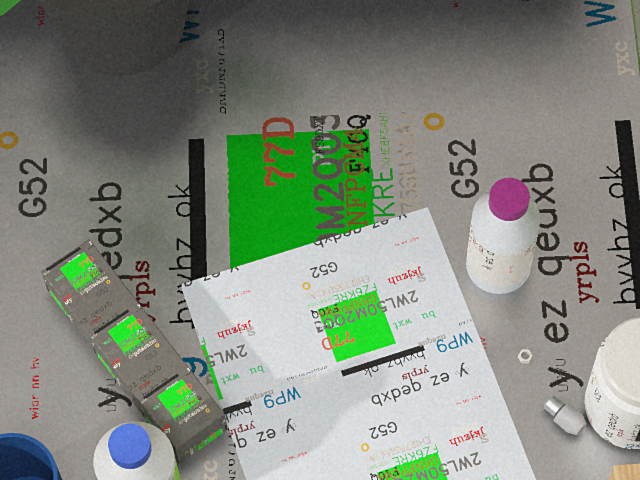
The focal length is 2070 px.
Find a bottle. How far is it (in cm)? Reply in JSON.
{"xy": [502, 237], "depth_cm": 156.3}
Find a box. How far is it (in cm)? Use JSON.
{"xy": [134, 350], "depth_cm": 159.4}
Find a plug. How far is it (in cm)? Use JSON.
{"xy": [565, 415], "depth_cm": 158.8}
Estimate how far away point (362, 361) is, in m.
1.627
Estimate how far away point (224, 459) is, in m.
1.596
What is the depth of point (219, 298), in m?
1.651
